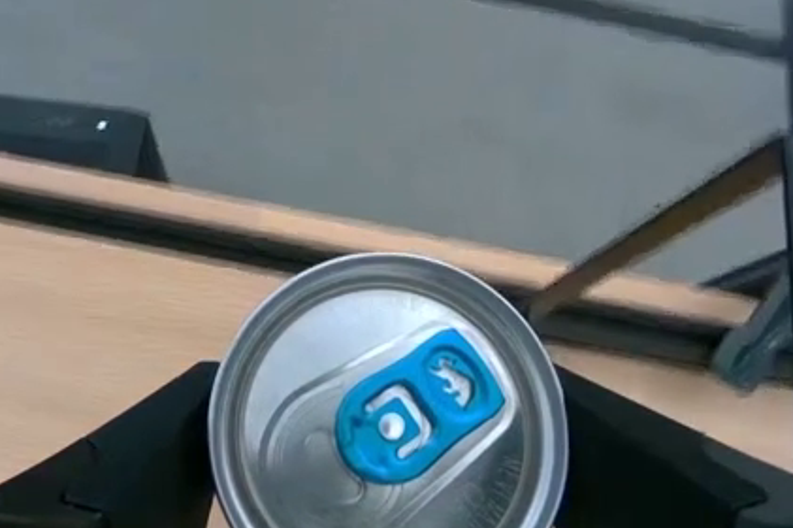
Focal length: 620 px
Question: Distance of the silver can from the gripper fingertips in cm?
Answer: 2 cm

